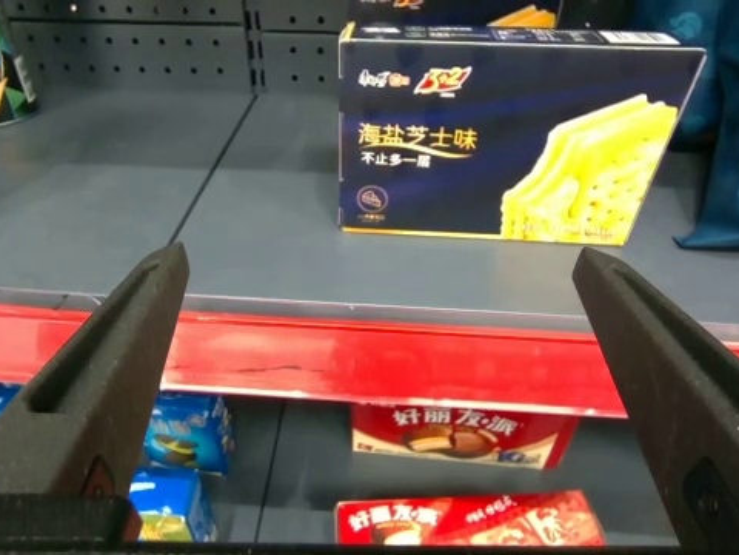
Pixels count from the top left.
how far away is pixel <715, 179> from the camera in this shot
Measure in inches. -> 11.8in
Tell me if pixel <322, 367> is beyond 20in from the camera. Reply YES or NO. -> NO
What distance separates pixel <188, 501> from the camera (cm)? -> 45.4cm
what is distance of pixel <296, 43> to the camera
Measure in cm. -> 42.4cm
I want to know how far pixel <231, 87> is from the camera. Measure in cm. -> 45.3cm
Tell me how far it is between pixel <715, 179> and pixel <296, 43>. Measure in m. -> 0.324m
